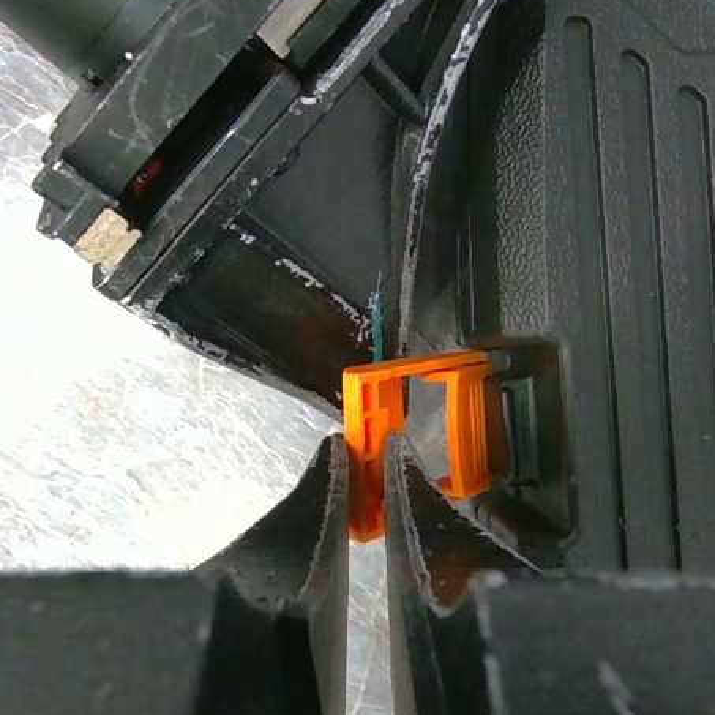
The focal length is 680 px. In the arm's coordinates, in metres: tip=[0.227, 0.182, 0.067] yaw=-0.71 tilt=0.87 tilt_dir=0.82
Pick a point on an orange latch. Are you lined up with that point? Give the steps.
Orange latch: pixel (371, 382)
Spot straight below the gripper: (370, 448)
Error right in the picture ≈ 0.000 m
Error up in the picture ≈ 0.014 m
Picture right, in the arm's axes = (cos(yaw), sin(yaw)) = (cos(-0.71), sin(-0.71)) = (0.758, -0.652)
Picture up, in the arm's axes = (-sin(yaw), cos(yaw)) = (0.652, 0.758)
Move = error right × picture right + error up × picture up = 0.000 × (0.758, -0.652) + 0.014 × (0.652, 0.758) = (0.009, 0.011) m
New position = tip + move = (0.227, 0.182) + (0.009, 0.011) = (0.236, 0.193) m
Length of the move = √(0.009² + 0.011²) = 0.014 m
Lined up (within 0.02 m)? 0.014 < 0.02, so yes
